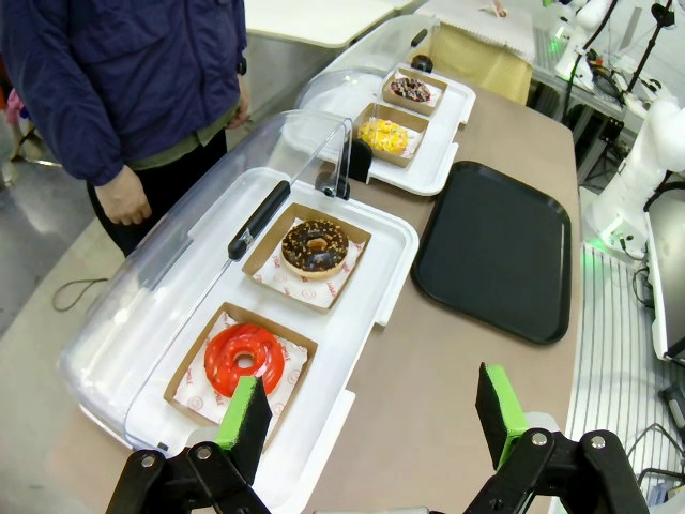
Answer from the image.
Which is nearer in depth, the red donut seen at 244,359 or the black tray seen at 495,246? red donut
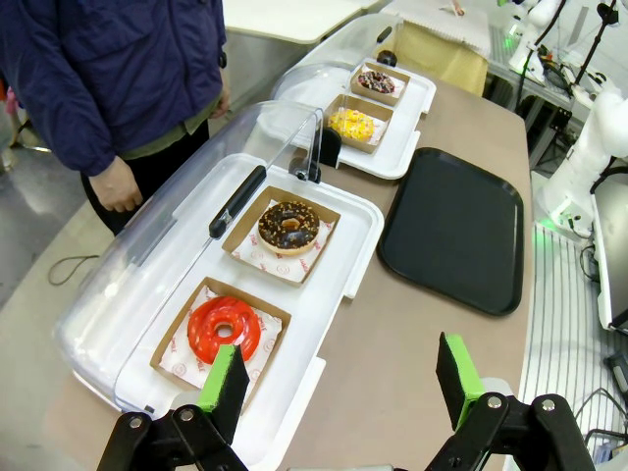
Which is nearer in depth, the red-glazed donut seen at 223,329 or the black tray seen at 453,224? red-glazed donut
